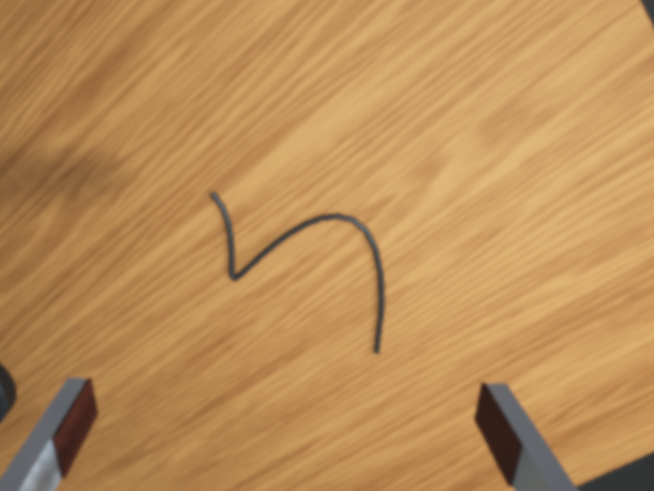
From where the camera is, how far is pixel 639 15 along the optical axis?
0.338 m

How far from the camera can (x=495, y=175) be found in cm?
37.5

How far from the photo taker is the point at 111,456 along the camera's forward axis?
46.8cm

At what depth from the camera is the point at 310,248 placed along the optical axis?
38.9 cm

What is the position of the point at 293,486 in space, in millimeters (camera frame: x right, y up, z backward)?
(-38, -256, -496)

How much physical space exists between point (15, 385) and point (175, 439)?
166 mm

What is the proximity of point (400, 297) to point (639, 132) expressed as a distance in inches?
8.28

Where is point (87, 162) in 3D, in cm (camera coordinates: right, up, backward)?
(-18.9, 6.5, -34.8)

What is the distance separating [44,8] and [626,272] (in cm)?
48.9

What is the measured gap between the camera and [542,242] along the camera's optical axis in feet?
1.312

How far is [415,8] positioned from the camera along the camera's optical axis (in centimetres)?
32.5

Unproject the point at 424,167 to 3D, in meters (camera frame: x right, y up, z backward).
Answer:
(0.072, 0.059, -0.369)

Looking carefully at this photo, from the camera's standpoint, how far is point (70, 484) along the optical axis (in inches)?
18.94

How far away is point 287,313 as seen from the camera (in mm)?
412

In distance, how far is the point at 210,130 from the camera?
0.346 meters

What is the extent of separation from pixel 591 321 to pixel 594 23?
0.238m
